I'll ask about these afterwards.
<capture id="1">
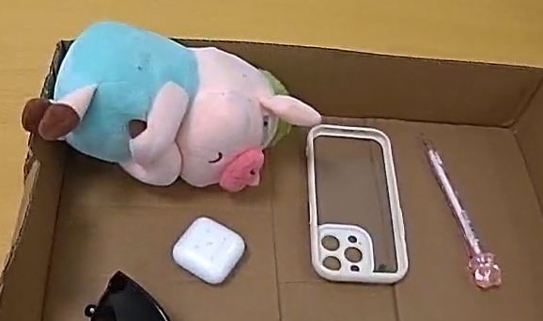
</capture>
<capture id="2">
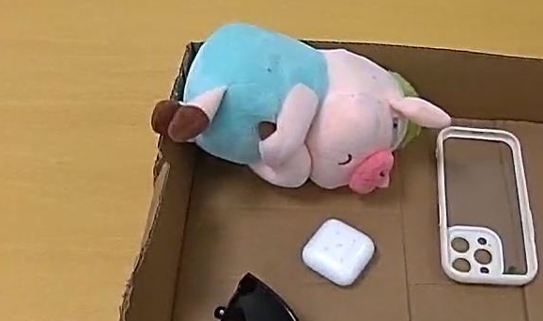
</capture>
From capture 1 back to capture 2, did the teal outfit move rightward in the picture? yes
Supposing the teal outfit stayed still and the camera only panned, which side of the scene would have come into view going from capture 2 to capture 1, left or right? right
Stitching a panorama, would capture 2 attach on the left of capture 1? yes
